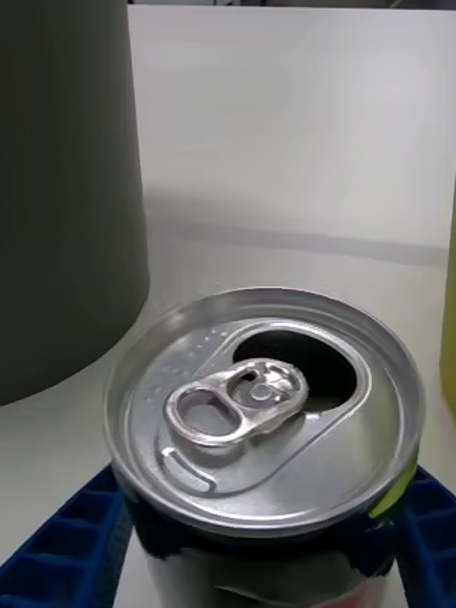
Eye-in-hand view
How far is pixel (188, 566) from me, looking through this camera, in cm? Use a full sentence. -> From the lens, pixel (188, 566) is about 9 centimetres away.
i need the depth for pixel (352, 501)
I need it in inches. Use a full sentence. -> The camera sees pixel (352, 501) at a depth of 3 inches.
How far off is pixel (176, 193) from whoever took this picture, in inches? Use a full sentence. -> In this image, the depth of pixel (176, 193) is roughly 15 inches.
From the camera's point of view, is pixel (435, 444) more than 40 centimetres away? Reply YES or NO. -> NO
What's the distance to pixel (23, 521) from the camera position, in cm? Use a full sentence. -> Pixel (23, 521) sits 19 centimetres from the camera.
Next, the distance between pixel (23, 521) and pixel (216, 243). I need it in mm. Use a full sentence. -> The segment joining pixel (23, 521) and pixel (216, 243) has a length of 184 millimetres.
